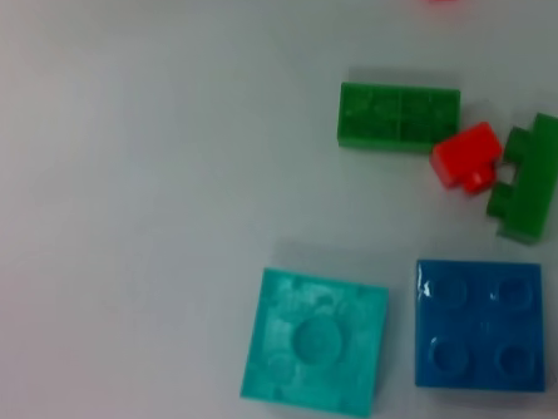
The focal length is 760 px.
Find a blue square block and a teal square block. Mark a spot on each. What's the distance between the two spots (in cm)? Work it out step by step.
Blue square block: at (478, 341), depth: about 18.5 cm
Teal square block: at (315, 341), depth: about 18.5 cm
Difference in the image plane: about 4.0 cm
Depth difference = 18.5 - 18.5 = 0.0 cm
Distance = sqrt(difference in the image plane^2 + depth difference^2) = sqrt(4.0^2 + 0.0^2) = 4.0 cm
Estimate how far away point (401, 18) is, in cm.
21.9
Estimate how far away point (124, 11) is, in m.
0.222
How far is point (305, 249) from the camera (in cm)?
20.2
